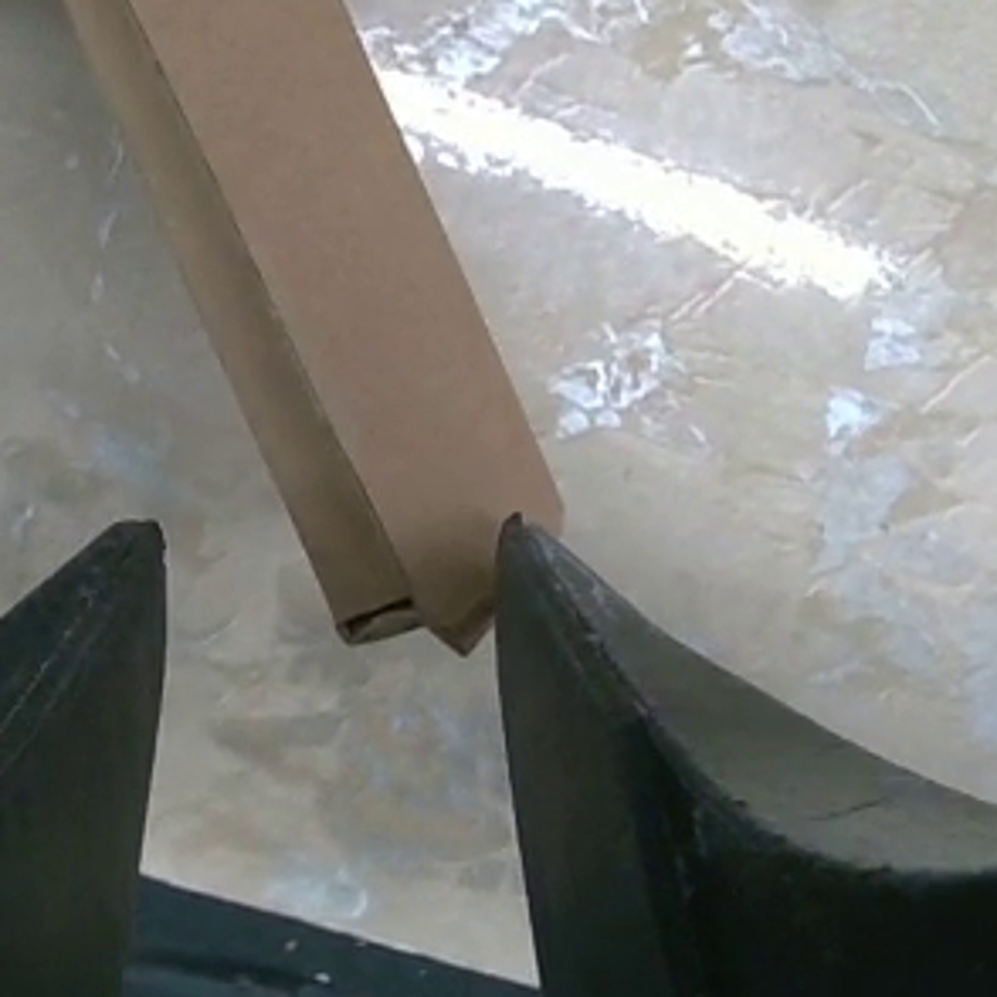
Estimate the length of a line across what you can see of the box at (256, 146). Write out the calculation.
Actual size ≈ 2.9 cm
Edges: (154, 192), (381, 92)
Size in the image = sqrt((381 - 154)^2 + (192 - 92)^2) = 248 px
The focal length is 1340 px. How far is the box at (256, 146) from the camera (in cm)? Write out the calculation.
Distance from the camera = focal length * actual size / size in the image = 1340 * 2.9 / 248 = 15.7 cm
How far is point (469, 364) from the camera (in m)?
0.158
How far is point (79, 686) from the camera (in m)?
0.099
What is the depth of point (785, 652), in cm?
25.4
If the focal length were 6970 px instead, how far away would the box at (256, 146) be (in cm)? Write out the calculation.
Distance from the camera = focal length * actual size / size in the image = 6970 * 2.9 / 248 = 81.5 cm
